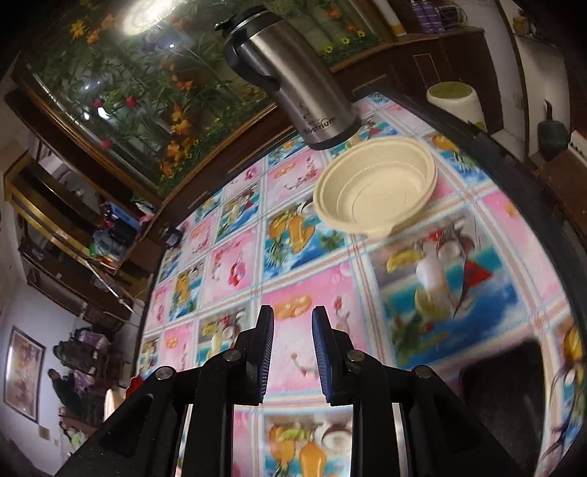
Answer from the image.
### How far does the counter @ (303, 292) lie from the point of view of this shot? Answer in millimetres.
Its depth is about 258 mm.

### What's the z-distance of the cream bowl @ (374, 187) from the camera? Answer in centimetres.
Approximately 28 cm.

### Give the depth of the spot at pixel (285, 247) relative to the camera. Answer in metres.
Around 0.32 m.

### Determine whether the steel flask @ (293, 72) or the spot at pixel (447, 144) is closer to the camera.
It looks like the spot at pixel (447, 144) is nearer.

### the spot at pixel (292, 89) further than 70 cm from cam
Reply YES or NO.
NO

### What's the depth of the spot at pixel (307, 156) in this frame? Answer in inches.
17 in, roughly.

